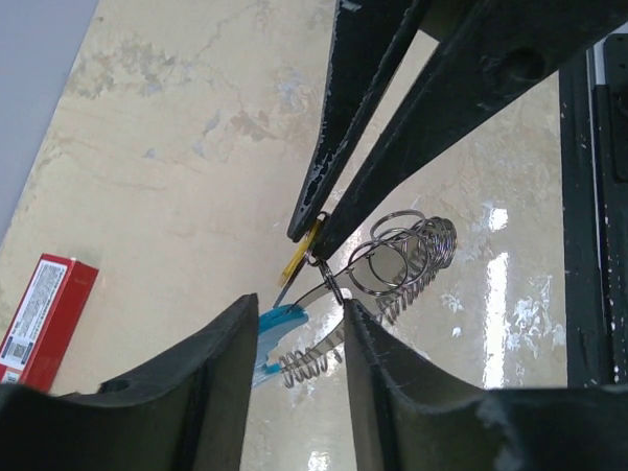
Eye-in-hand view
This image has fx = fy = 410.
Comparing the spot at (468, 164) and the spot at (288, 53), the more distant object is the spot at (288, 53).
The Euclidean distance from the spot at (340, 168) to the spot at (468, 164) measures 0.42 metres.
From the viewpoint, the spot at (559, 369) is farther than the spot at (219, 469) by approximately 0.31 metres.
The image puts the spot at (340, 168) at a depth of 0.11 metres.
The camera is separated from the spot at (370, 342) by 0.10 metres.
The estimated distance from the spot at (288, 53) to the spot at (370, 342) is 0.56 metres.
